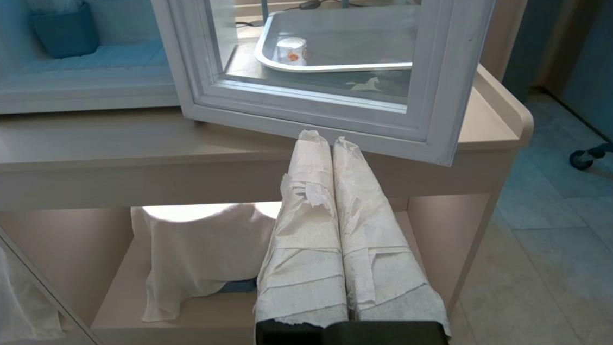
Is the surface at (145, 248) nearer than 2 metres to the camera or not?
yep
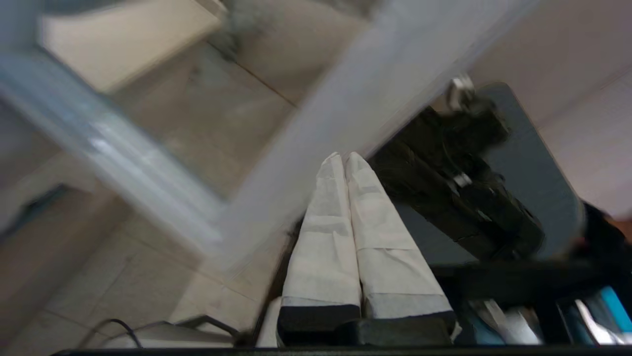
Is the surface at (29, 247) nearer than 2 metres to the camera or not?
yep
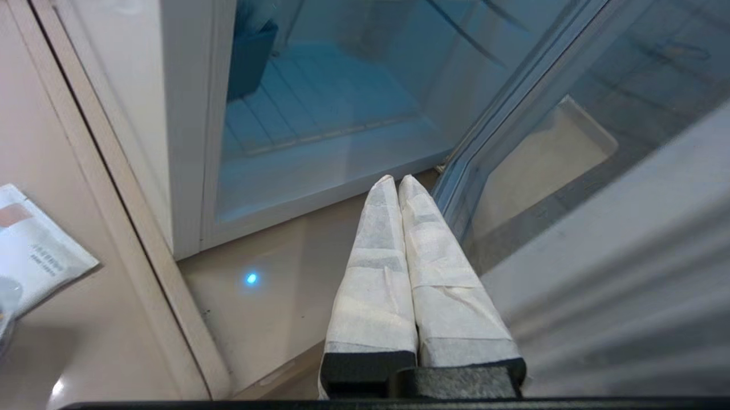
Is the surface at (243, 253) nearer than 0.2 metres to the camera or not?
nope
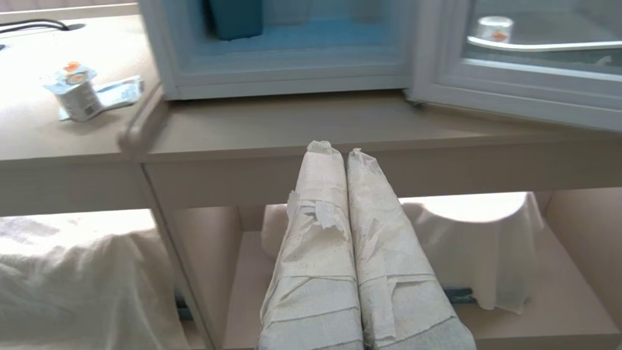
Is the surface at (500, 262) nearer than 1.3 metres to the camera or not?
yep
